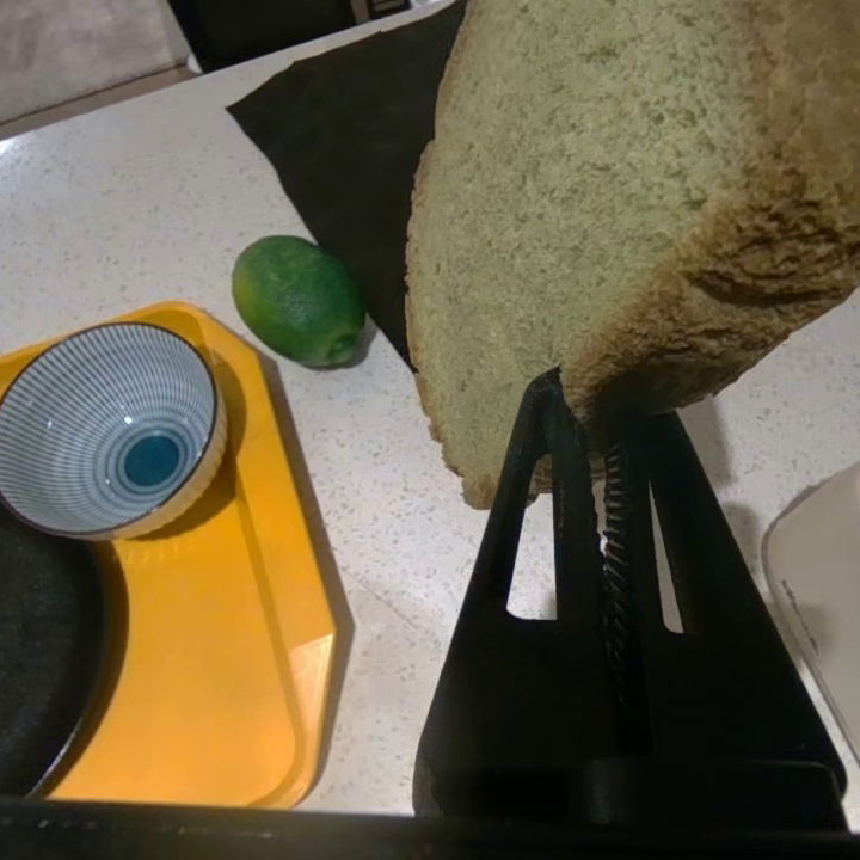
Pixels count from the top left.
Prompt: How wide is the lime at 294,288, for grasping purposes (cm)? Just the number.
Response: 8

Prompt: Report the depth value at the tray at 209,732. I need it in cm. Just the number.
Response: 37

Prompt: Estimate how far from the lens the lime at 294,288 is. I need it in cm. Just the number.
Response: 41

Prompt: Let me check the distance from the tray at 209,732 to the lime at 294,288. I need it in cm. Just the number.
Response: 23

